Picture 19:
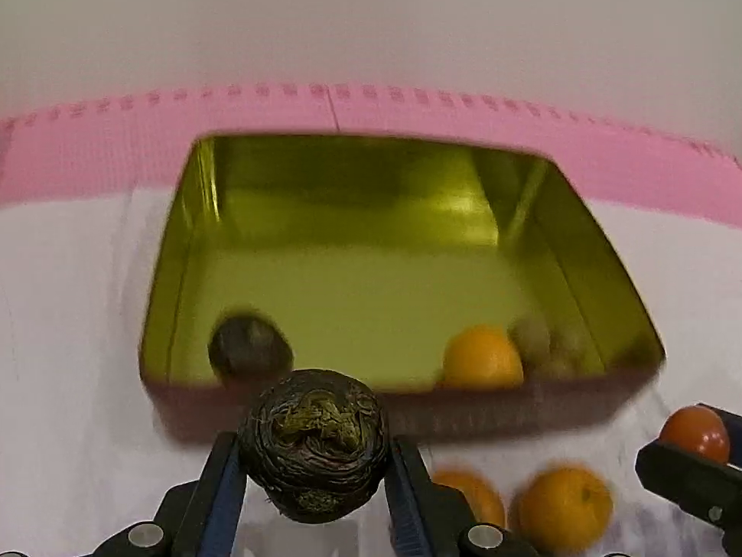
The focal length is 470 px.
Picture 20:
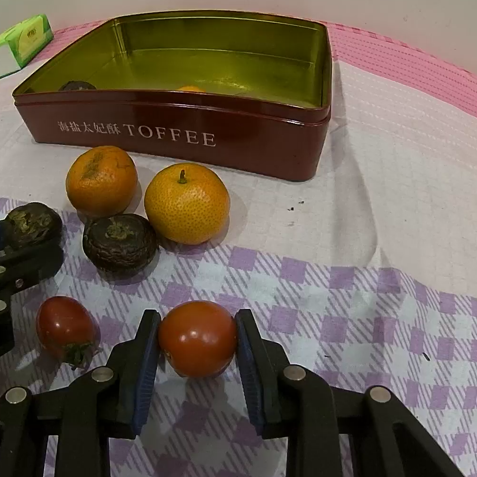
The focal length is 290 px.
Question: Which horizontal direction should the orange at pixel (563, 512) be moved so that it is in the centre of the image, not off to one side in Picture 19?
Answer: Left.

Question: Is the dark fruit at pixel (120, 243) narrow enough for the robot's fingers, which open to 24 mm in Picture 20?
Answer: No.

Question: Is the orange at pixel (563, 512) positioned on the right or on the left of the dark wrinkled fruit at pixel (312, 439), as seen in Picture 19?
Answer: Right.

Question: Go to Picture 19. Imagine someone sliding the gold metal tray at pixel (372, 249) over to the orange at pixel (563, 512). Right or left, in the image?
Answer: Right.

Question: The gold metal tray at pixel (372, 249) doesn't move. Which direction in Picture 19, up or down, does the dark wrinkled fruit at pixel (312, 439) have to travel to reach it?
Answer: Up.

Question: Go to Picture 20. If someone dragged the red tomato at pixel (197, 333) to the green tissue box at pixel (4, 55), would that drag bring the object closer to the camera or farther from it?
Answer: Farther.

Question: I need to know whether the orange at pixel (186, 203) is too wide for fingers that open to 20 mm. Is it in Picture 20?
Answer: Yes.

